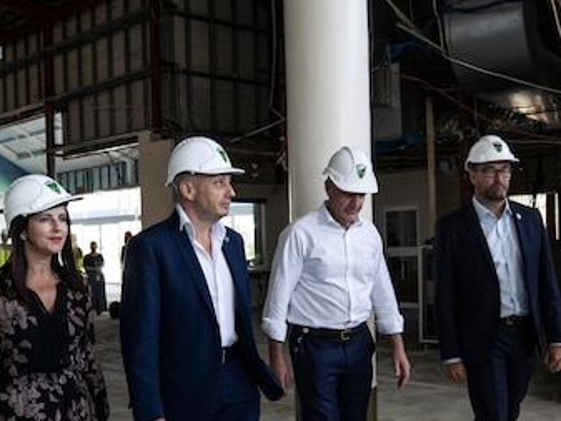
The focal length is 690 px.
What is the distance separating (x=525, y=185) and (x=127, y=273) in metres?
11.3

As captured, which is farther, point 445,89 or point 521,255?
point 445,89

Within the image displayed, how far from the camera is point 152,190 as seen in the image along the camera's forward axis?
476 inches

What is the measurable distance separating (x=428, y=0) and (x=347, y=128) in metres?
7.83

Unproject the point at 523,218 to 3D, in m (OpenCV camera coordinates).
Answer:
(1.24, 0.05, 3.59)

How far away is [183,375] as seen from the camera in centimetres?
247

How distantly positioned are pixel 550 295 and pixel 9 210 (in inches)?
101

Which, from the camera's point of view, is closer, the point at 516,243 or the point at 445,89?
the point at 516,243

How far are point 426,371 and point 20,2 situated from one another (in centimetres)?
1129

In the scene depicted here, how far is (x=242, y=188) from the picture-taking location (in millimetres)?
13947

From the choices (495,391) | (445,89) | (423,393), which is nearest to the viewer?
(495,391)

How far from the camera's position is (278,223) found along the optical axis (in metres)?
14.3

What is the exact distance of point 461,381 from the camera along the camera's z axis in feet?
11.1

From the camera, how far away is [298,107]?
3753 mm

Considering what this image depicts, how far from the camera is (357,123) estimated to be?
3.74 m

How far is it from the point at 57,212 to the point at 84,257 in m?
11.6

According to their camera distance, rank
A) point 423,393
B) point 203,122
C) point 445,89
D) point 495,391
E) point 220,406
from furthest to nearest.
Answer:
point 203,122, point 445,89, point 423,393, point 495,391, point 220,406

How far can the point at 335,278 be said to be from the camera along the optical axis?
3171 millimetres

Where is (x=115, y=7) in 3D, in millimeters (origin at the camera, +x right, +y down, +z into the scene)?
(-3191, -3880, 13579)

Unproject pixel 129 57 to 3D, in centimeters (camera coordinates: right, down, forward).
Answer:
(-289, -288, 1331)

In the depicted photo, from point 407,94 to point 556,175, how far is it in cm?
552

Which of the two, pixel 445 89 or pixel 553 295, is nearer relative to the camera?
pixel 553 295

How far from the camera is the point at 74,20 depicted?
14521 millimetres
